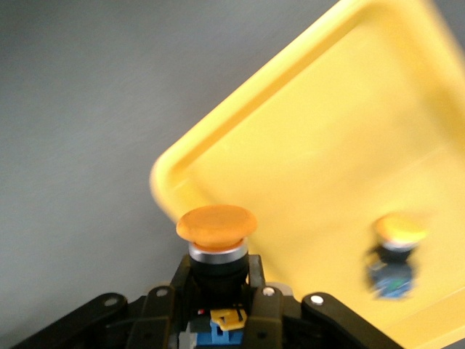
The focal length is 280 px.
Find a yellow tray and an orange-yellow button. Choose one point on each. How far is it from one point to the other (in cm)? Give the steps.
Yellow tray: at (343, 134), depth ≈ 26.0 cm
Orange-yellow button: at (215, 227), depth ≈ 13.9 cm
Gap across the image ≈ 12.7 cm
Depth gap = 26.0 - 13.9 = 12.1 cm
Total distance = √(gap across the image² + depth gap²) = √(12.7² + 12.1²) = 17.5 cm
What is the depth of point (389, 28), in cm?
22.7
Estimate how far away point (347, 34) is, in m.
0.23
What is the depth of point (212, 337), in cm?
13.6
